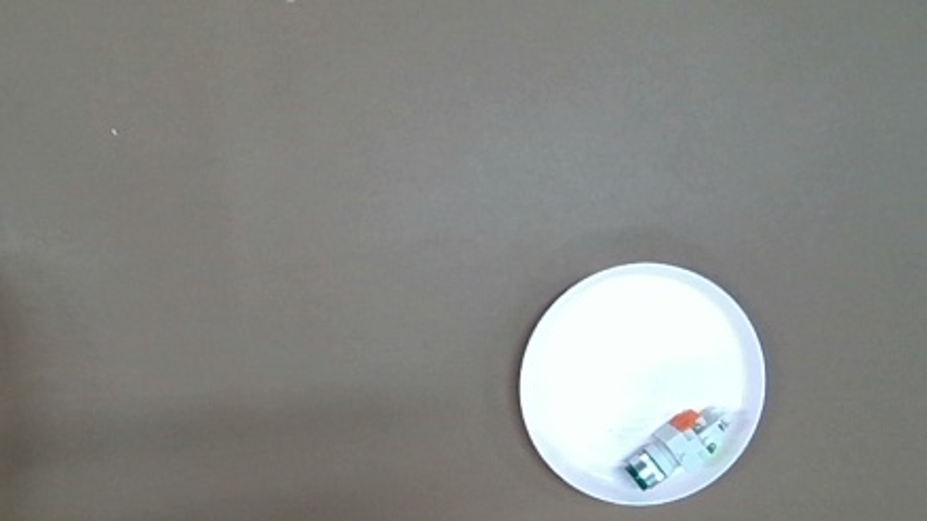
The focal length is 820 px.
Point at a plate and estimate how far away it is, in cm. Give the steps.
Location: (645, 340)
Edges: (521, 384), (763, 384)
Size in pixels = 763 - 521 = 242 px
Real size: about 18.3 cm
Depth = focal length * real size / size in pixels = 820 * 18.3 / 242 = 62.0 cm
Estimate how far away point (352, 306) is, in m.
0.634
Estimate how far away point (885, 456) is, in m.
0.632
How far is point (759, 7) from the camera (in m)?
0.596
